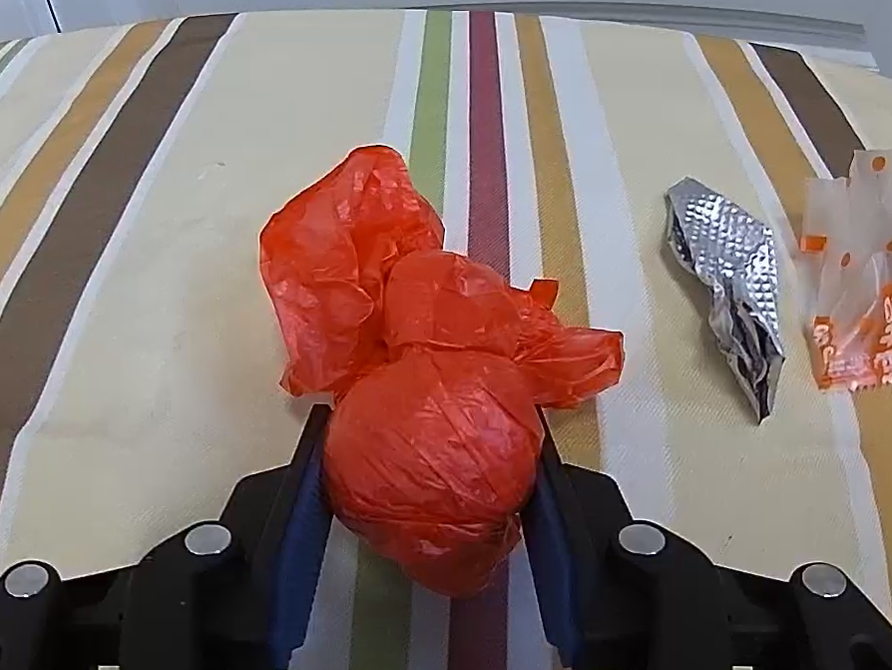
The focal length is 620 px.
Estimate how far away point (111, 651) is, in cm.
6.2
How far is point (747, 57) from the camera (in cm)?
25.4
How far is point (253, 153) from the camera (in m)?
0.209
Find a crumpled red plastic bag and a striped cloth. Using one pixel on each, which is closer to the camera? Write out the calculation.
Crumpled red plastic bag: pixel (358, 268), depth: about 11.8 cm
Striped cloth: pixel (29, 228), depth: about 18.9 cm
Comparison: 11.8 < 18.9
Closer to the camera: crumpled red plastic bag
